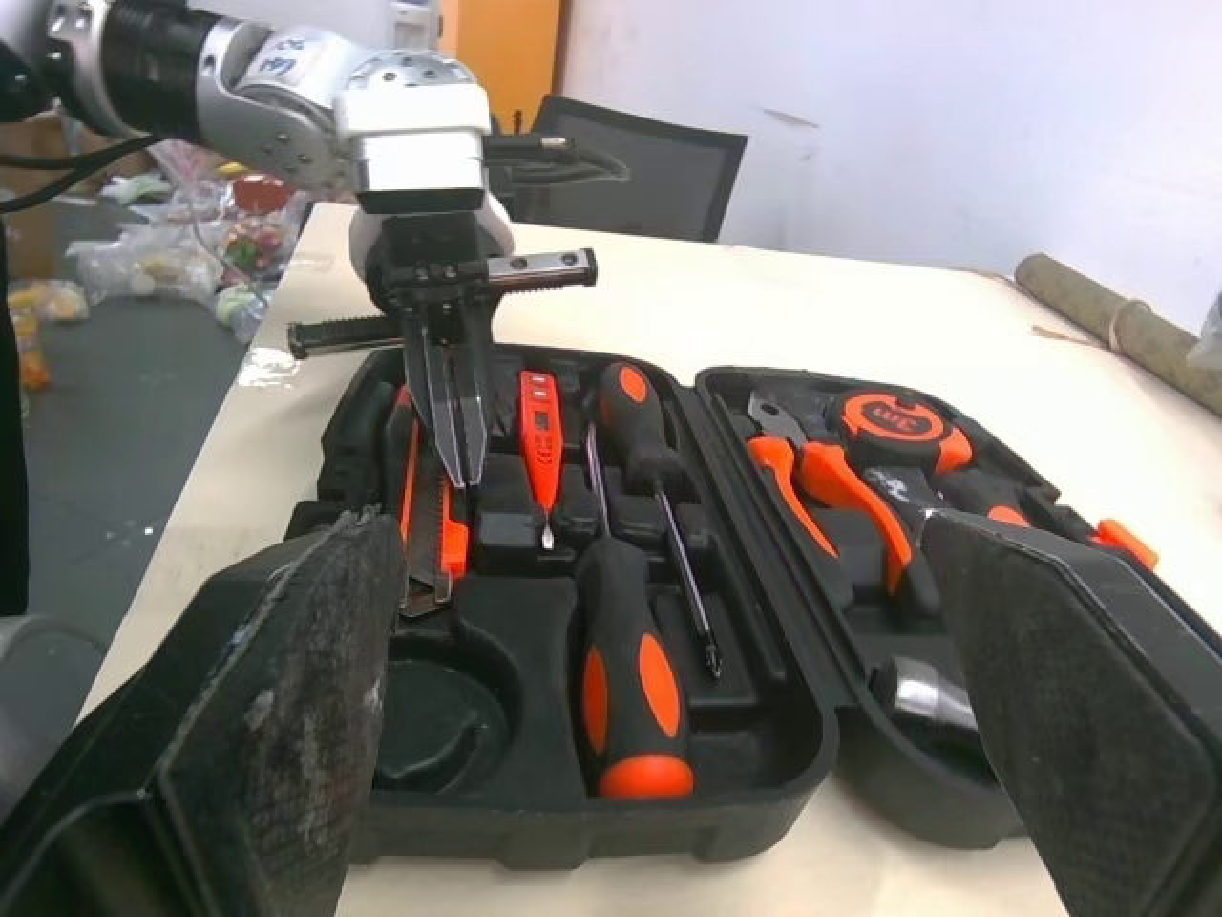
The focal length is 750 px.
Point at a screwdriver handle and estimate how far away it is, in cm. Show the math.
Pixel: (634, 711)
Edges: (583, 673), (670, 663)
Apparent size = √((670 - 583)² + (673 - 663)²) = 88 px
True size ≈ 2.4 cm
Depth = focal length · true size / apparent size = 750 · 2.4 / 88 = 20.5 cm
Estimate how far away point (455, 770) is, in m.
0.183
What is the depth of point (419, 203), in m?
0.245
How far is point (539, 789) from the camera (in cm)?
17.5
